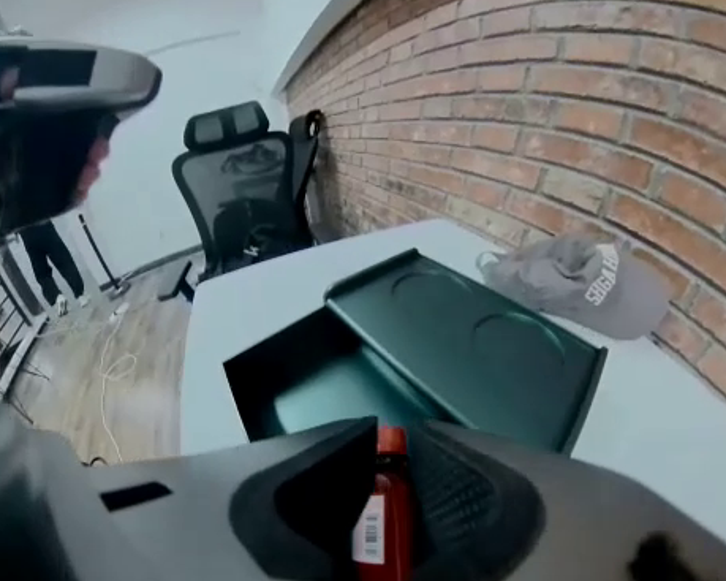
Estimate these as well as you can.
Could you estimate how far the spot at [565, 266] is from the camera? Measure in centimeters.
roughly 26.8 cm

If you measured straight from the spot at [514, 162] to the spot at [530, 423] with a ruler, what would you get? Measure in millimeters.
roughly 459 mm

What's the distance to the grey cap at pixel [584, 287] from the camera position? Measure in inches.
roughly 8.4 in

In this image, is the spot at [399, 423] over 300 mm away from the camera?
no

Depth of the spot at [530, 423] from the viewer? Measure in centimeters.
roughly 12.6 cm

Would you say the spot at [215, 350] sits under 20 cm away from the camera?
no

